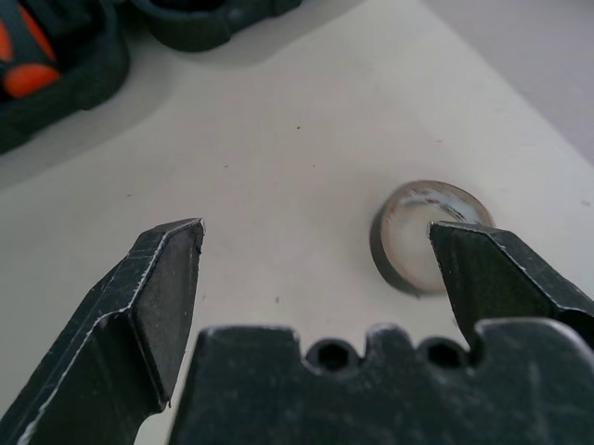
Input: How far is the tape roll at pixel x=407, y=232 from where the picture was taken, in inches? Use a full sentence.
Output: The distance between the lens and the tape roll at pixel x=407, y=232 is 6.5 inches.
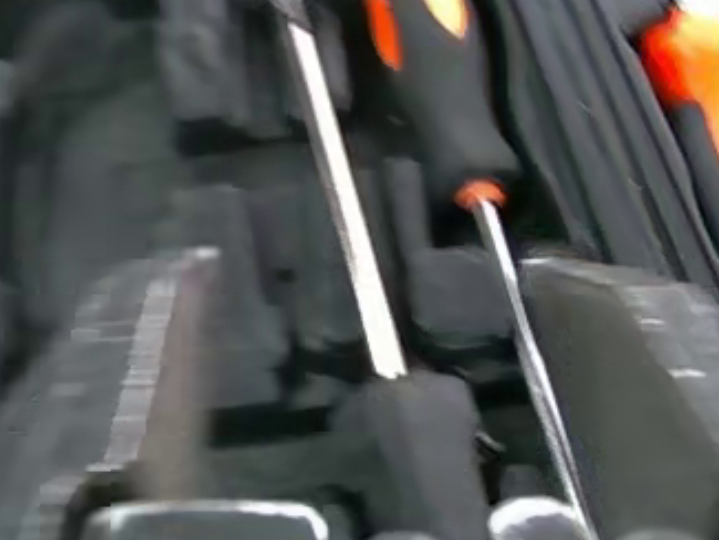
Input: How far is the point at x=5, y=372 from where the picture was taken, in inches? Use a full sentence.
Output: The distance between the lens and the point at x=5, y=372 is 6.6 inches.
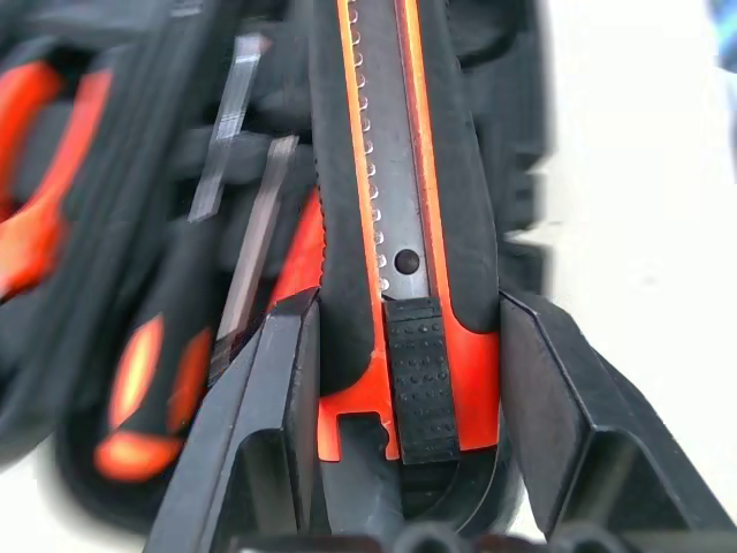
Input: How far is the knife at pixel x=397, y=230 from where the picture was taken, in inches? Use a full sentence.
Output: The distance between the lens and the knife at pixel x=397, y=230 is 4.0 inches.
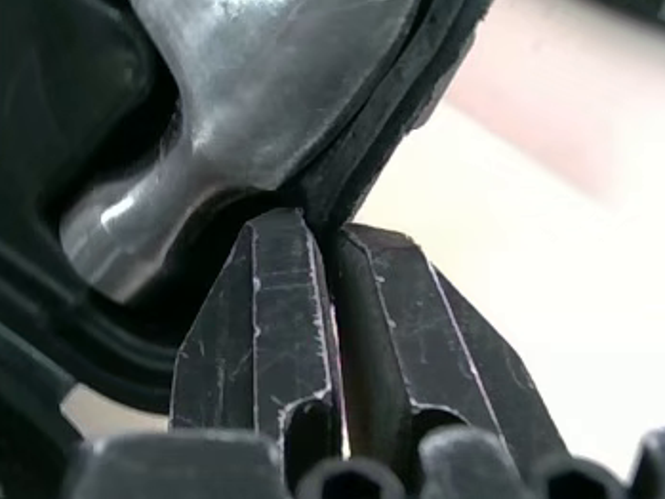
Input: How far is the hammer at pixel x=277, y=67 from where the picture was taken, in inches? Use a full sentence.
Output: The distance between the lens and the hammer at pixel x=277, y=67 is 3.5 inches.
